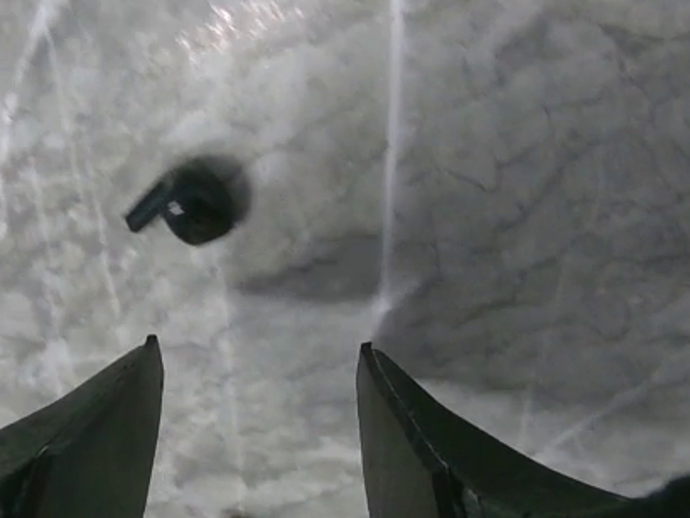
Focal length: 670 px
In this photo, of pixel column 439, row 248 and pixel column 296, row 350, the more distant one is pixel column 296, row 350.
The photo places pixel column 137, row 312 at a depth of 174 mm.
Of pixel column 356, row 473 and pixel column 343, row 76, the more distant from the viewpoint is pixel column 356, row 473.
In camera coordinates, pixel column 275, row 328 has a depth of 160 mm.
